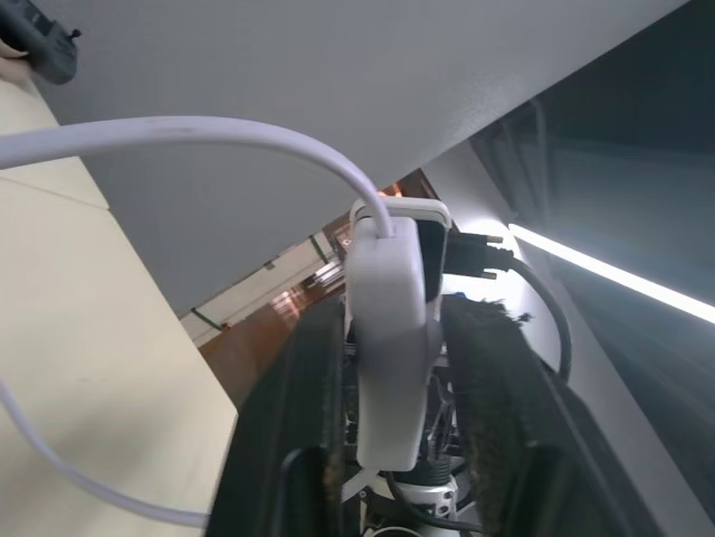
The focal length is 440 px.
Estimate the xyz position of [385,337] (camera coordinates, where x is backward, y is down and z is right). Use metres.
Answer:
(-0.092, 0.014, 0.006)

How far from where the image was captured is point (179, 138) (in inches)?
2.62

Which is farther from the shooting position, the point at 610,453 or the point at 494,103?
the point at 494,103

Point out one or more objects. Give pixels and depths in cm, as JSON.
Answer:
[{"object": "switch", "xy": [388, 337], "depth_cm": 9.2}]

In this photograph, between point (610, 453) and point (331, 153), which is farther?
point (331, 153)

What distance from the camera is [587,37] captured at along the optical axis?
0.893m

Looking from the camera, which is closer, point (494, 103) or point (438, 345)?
point (438, 345)

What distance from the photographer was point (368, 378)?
9.7 cm

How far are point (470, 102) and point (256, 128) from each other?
3.022ft

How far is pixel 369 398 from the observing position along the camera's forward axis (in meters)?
0.100

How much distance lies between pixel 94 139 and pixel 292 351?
4.3 cm

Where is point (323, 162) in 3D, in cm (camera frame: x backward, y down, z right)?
(-8.4, -2.1, -0.7)

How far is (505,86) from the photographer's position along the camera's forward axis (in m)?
0.901

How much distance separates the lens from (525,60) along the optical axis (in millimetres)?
883

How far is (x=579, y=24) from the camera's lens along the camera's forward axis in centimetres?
87.2

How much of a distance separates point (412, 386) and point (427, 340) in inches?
0.47

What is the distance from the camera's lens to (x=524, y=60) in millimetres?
882

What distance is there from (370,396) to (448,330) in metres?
0.025
